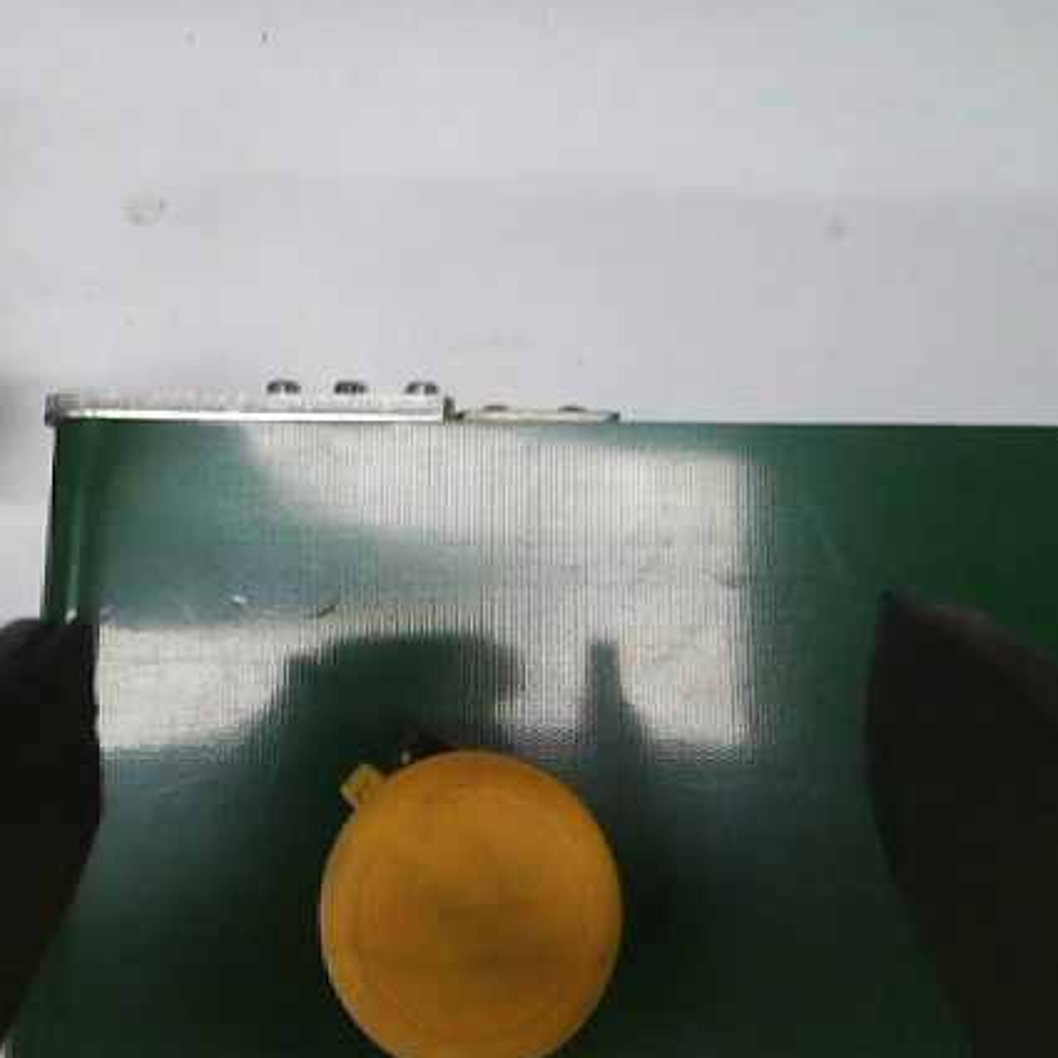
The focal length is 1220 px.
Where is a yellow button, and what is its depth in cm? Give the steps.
Pixel: (469, 919)
Endpoints: (322, 907), (621, 907)
Size in pixels = 621 - 322 = 299 px
True size: about 3.8 cm
Depth = focal length * true size / size in pixels = 1220 * 3.8 / 299 = 15.5 cm
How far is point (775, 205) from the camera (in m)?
0.323
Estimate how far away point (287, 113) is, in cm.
32.5
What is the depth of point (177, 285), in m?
0.313
